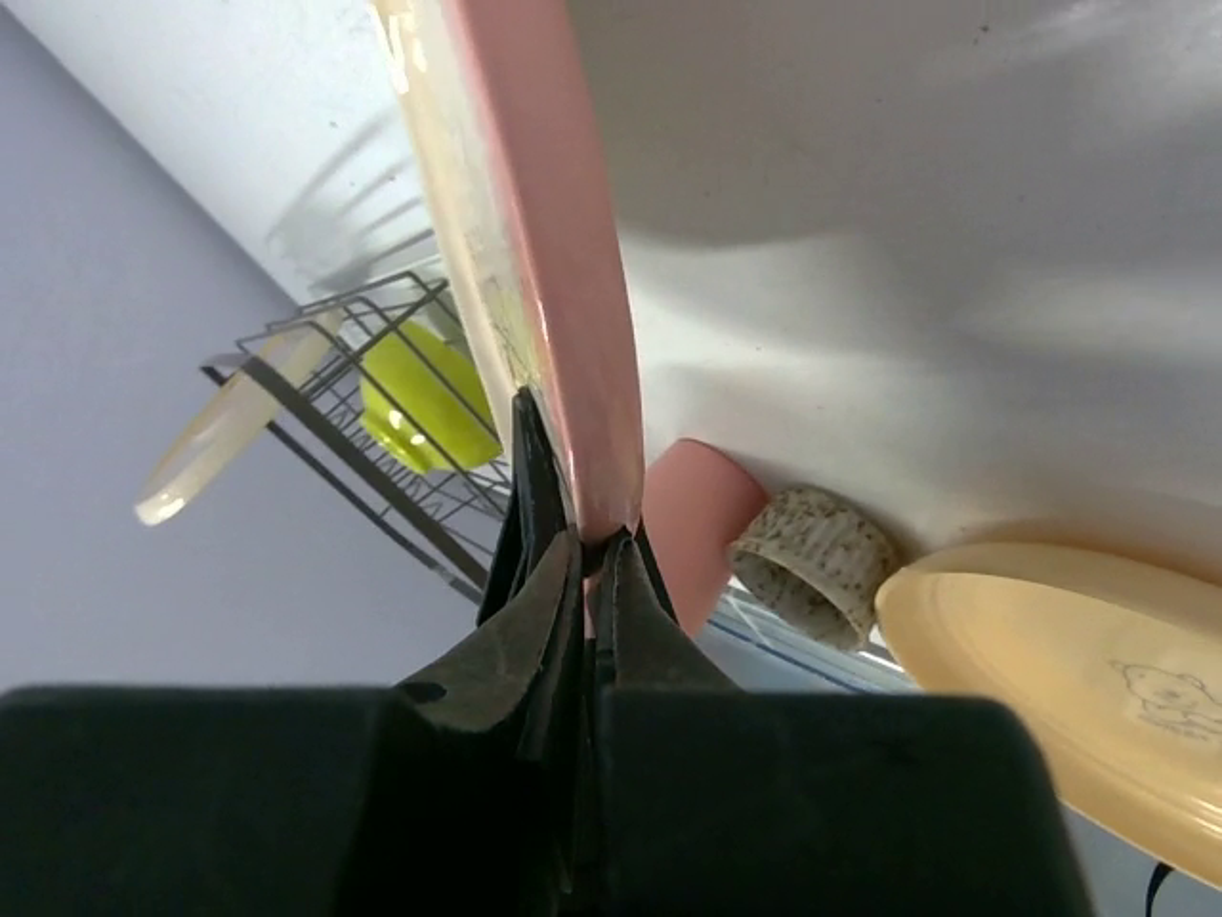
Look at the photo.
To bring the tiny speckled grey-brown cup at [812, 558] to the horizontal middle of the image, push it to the left.
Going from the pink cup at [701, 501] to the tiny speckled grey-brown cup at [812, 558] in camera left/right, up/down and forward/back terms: 2 in to the right, 1 in down and 2 in back.
